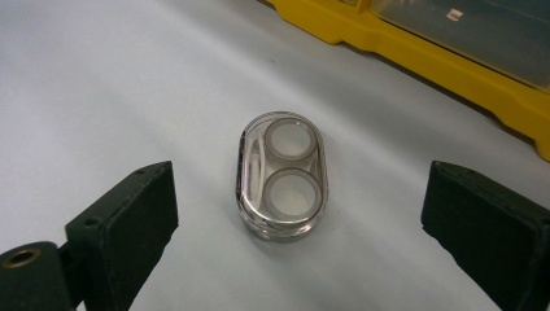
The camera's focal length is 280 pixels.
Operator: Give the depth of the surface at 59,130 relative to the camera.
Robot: Around 16.2 cm.
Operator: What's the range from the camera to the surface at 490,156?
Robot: Its depth is about 15.0 cm.
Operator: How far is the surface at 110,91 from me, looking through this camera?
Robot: Roughly 17.9 cm from the viewpoint.
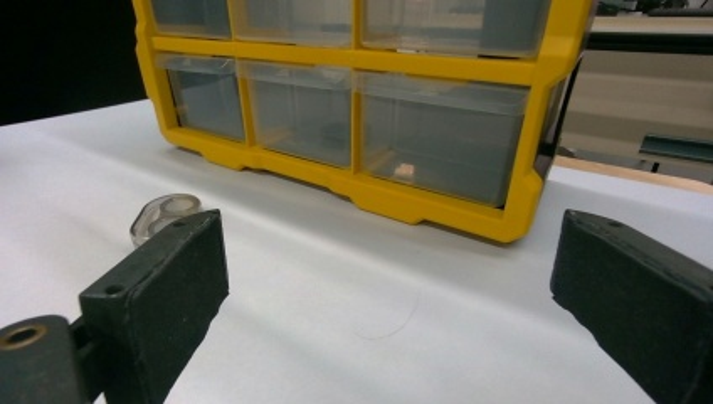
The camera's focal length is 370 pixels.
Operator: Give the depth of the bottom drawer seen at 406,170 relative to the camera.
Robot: Around 27.6 cm.
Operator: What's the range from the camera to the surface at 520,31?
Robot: Its depth is about 19.7 cm.
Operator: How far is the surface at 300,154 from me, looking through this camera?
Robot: Roughly 32.7 cm from the viewpoint.
